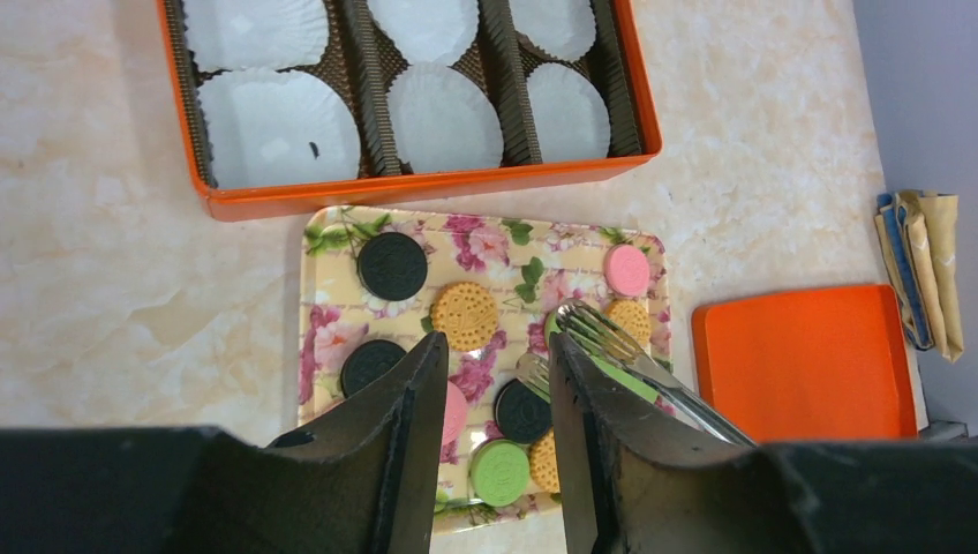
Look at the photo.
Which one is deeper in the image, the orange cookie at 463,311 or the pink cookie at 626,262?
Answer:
the pink cookie
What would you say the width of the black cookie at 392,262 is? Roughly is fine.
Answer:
5 cm
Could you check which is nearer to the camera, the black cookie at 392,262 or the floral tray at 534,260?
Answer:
the black cookie
